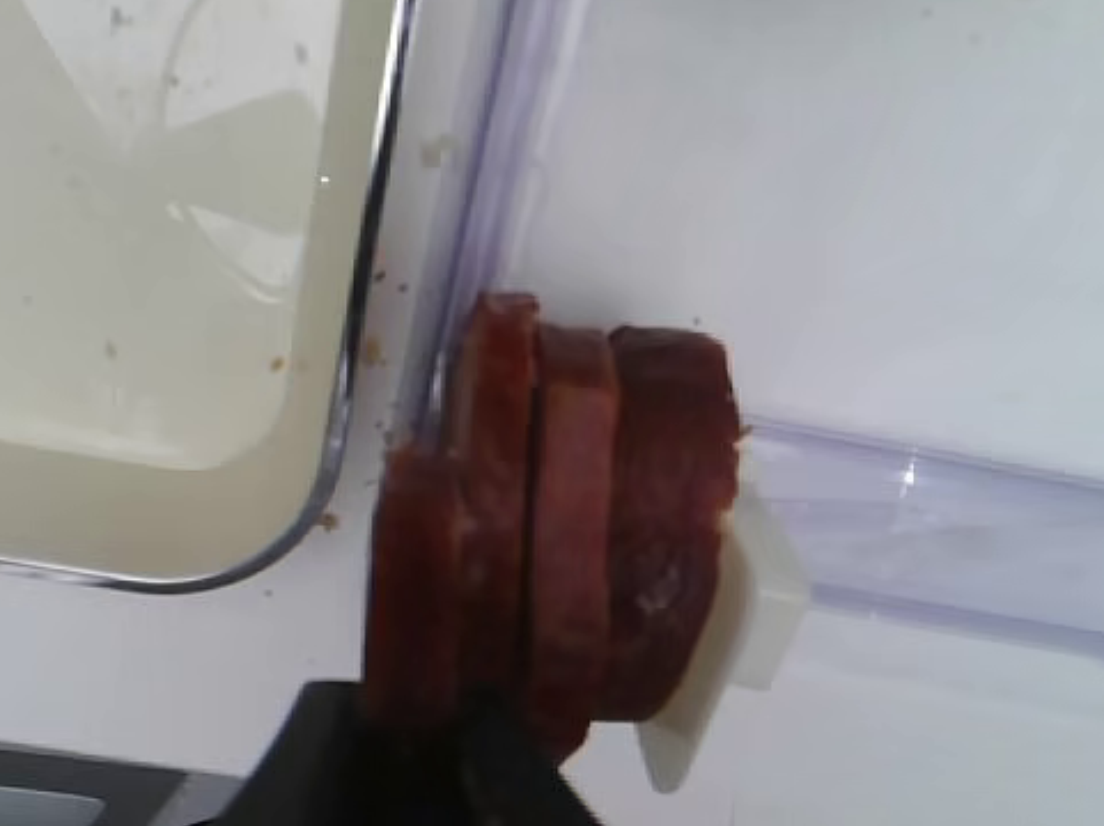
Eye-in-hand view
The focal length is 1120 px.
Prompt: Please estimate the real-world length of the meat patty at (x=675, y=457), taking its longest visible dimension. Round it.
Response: 5 cm

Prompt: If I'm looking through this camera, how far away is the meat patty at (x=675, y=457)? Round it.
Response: 14 cm

